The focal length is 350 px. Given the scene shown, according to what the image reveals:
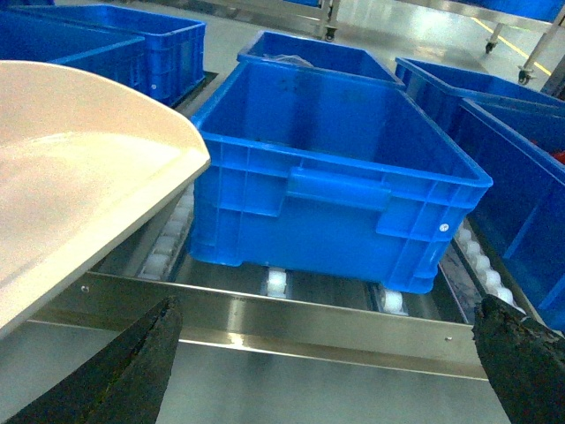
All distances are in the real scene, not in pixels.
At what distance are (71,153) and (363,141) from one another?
0.613 meters

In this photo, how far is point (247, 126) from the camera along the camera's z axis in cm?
76.9

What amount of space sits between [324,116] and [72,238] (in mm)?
620

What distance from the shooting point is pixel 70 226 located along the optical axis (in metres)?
0.233

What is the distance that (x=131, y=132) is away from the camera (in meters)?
0.301

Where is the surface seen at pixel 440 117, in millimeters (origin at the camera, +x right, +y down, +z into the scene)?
(356, -235, 822)

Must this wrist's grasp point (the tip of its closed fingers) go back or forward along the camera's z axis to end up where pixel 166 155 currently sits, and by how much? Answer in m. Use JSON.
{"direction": "forward", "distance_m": 0.195}

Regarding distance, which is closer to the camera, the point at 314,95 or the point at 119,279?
the point at 119,279

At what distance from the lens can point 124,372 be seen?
0.235 ft

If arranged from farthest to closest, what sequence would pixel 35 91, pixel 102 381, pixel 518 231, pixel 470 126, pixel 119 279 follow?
pixel 470 126
pixel 518 231
pixel 119 279
pixel 35 91
pixel 102 381

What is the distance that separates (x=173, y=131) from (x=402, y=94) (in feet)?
1.801

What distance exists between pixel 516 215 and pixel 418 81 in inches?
21.61

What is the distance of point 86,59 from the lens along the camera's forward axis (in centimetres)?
54.5

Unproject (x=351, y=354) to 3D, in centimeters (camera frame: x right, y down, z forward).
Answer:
(7.8, 16.6, 43.1)

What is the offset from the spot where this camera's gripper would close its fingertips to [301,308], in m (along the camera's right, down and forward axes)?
(0.006, 0.075, 0.286)

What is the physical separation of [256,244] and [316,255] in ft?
0.241

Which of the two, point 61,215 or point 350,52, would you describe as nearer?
point 61,215

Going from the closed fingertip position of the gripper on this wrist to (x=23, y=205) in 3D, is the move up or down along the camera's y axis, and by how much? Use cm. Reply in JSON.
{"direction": "up", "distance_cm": 3.2}

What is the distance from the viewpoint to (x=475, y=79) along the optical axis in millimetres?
1149

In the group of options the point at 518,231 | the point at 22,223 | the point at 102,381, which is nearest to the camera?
the point at 102,381

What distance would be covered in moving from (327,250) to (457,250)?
0.285m

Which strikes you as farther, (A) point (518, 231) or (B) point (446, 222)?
(A) point (518, 231)

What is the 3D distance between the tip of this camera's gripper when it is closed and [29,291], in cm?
17.2

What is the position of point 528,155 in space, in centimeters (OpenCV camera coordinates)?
(35.7, -9.4, 52.4)

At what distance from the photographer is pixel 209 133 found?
346mm

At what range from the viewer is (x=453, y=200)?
0.370 meters

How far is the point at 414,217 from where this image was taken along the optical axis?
1.270 ft
